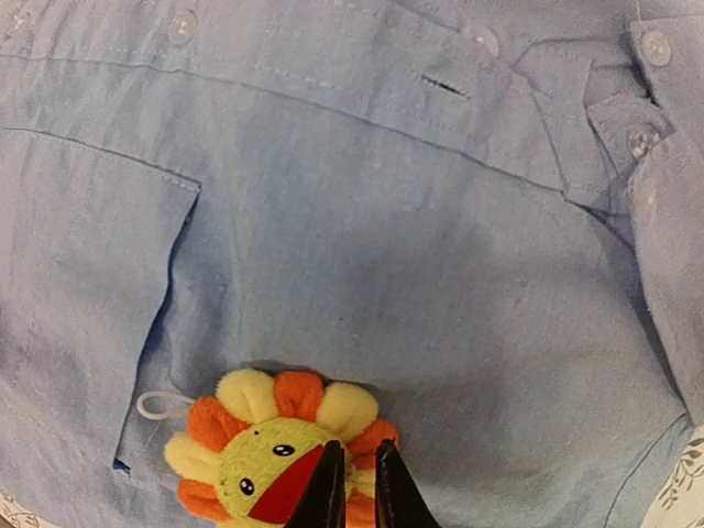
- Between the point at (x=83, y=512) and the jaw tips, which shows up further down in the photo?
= the point at (x=83, y=512)
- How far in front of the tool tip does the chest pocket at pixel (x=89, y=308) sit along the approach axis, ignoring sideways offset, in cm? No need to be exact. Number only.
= 3
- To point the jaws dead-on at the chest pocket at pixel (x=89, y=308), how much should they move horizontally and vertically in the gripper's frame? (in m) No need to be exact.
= left: 0.09, up: 0.03
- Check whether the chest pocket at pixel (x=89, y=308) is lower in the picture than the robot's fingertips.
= no
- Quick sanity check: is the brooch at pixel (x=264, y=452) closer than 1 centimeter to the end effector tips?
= no
